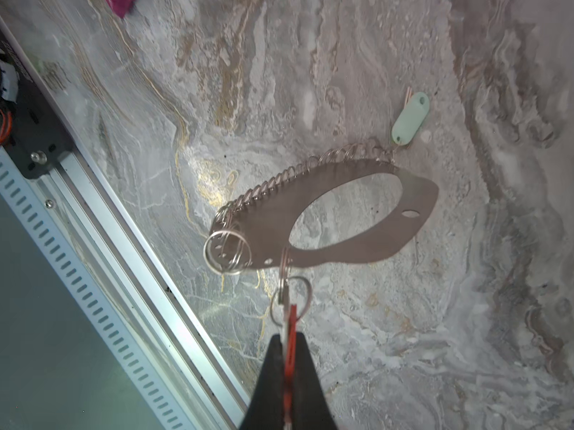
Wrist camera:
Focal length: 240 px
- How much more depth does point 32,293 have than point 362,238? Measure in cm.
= 6.0
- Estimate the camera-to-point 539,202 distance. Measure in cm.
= 22.8
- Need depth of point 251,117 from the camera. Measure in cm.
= 24.3
